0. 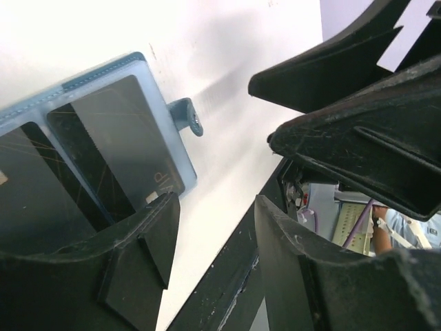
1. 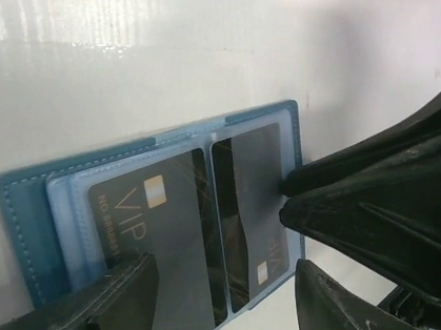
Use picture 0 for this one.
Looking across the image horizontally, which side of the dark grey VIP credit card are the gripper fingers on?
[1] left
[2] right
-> 2
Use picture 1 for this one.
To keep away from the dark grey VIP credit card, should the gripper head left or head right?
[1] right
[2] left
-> 1
